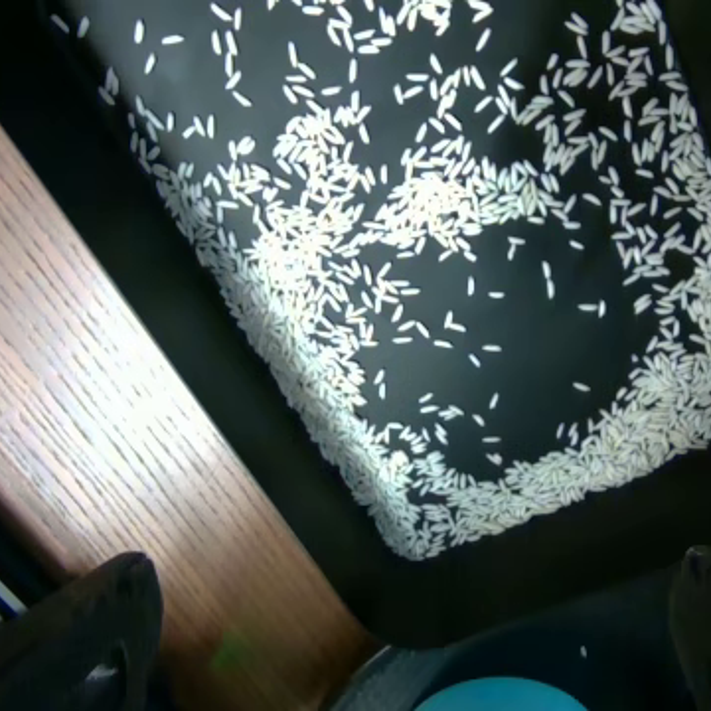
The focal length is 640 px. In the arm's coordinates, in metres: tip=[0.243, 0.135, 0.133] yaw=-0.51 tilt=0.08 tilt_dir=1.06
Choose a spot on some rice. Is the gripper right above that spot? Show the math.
Rice: pixel (471, 257)
Going straight down, the gripper lands at: (418, 307)
Offset right in the image ≈ 0.018 m
Offset up in the image ≈ 0.017 m
Image right, in the arm's axes = (cos(yaw), sin(yaw)) = (cos(-0.51), sin(-0.51)) = (0.873, -0.488)
Image up, in the arm's axes = (-sin(yaw), cos(yaw)) = (0.488, 0.873)
Move = offset right × image right + offset up × image up = 0.018 × (0.873, -0.488) + 0.017 × (0.488, 0.873) = (0.024, 0.006) m
New position = tip + move = (0.243, 0.135) + (0.024, 0.006) = (0.267, 0.141) m
Distance to move = √(0.024² + 0.006²) = 0.025 m
Lined up (within 0.02 m)? 0.025 ≥ 0.02, so no
